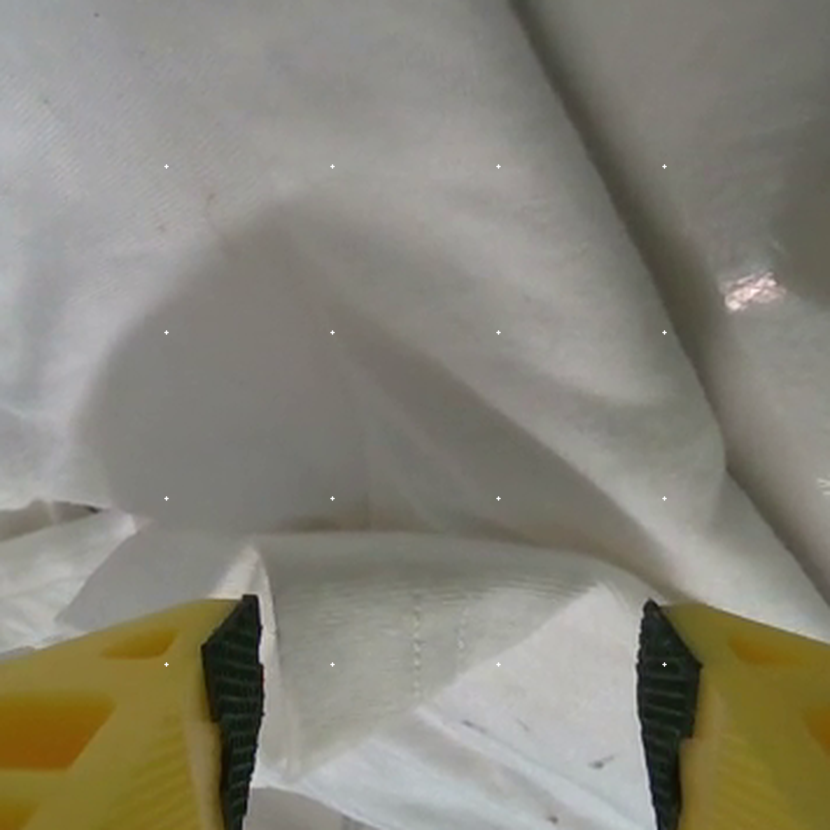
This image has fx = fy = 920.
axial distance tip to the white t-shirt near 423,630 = 39mm.
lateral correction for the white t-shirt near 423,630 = 4mm to the left.
